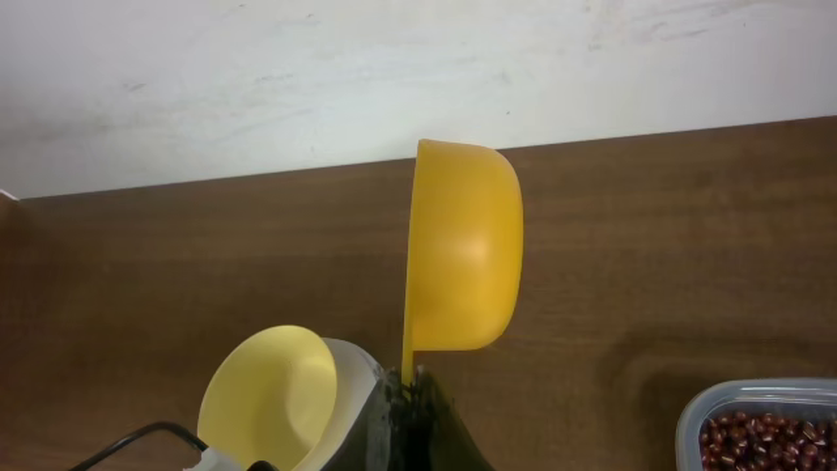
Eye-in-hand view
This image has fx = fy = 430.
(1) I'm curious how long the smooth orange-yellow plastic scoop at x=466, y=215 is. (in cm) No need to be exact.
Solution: around 5 centimetres
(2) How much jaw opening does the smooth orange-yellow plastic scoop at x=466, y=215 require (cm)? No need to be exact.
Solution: around 3 centimetres
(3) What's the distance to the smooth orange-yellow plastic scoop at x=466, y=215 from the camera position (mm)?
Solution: around 99 millimetres
